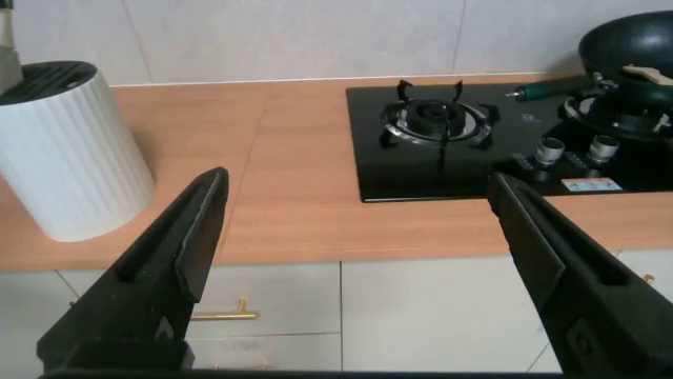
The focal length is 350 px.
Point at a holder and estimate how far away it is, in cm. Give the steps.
Pixel: (72, 147)
Endpoints: (22, 65), (106, 233)
Apparent span = √((106 − 22)² + (233 − 65)²) = 188 px
Actual span ≈ 23.2 cm
Distance = focal length × actual span / apparent span = 350 × 23.2 / 188 = 43.2 cm
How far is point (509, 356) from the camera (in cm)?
68.2
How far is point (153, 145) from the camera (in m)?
0.65
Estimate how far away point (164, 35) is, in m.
0.82
